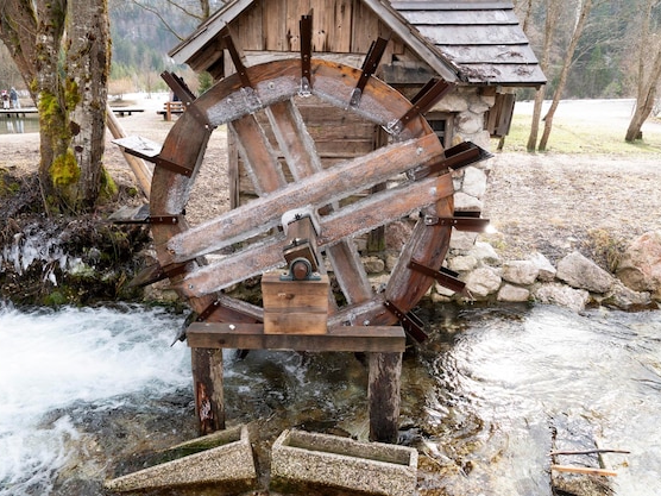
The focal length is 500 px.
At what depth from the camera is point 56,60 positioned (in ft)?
21.7

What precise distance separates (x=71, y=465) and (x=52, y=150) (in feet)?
14.8

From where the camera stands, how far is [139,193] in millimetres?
7522

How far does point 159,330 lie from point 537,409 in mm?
4044

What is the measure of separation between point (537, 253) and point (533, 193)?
3.24 metres

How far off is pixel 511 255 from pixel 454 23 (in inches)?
120

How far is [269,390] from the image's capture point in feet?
15.3

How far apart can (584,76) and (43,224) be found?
3964cm

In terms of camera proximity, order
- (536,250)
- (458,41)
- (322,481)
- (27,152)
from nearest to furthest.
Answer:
(322,481)
(458,41)
(536,250)
(27,152)

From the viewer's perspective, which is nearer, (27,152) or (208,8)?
(27,152)

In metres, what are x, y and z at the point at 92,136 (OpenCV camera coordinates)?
(-3.19, -1.49, 6.61)

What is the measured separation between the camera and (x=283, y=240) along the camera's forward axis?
3987mm

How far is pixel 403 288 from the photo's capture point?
4.21 meters

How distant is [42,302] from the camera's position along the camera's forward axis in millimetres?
6104

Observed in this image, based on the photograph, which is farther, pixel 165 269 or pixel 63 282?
pixel 63 282

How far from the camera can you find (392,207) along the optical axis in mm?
4039

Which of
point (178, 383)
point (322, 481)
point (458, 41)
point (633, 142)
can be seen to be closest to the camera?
point (322, 481)

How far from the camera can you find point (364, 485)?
3.26 m

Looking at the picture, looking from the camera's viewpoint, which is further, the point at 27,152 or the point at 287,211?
the point at 27,152

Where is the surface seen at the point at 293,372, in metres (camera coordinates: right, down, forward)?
(-0.37, 1.24, 4.99)

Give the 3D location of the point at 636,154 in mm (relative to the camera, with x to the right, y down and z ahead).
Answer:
(8449, -2594, 14091)

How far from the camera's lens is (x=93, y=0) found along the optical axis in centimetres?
614

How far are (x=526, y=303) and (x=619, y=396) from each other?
1995 mm
